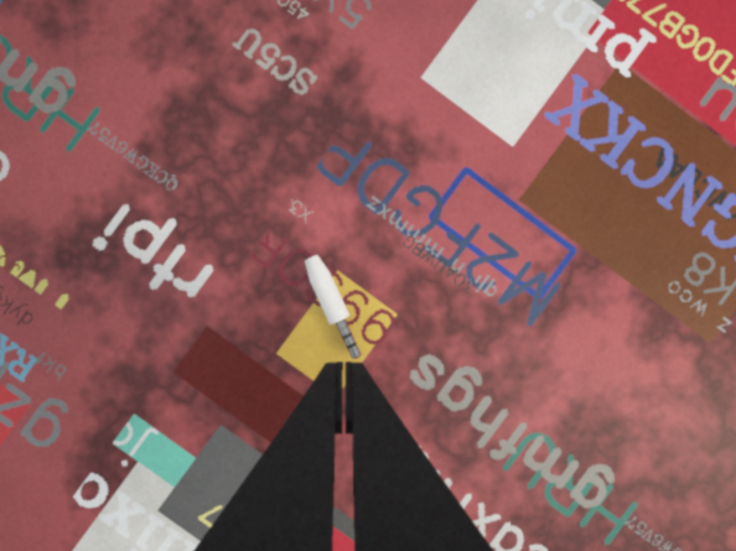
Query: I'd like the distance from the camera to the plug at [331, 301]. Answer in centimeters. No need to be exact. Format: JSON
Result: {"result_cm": 14}
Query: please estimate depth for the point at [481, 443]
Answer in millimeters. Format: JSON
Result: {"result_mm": 149}
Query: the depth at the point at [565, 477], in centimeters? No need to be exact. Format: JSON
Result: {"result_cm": 15}
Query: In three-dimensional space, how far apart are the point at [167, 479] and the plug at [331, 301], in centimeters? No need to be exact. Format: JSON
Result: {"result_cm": 8}
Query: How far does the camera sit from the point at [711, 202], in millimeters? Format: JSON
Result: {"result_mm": 152}
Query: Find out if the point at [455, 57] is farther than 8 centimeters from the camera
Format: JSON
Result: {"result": true}
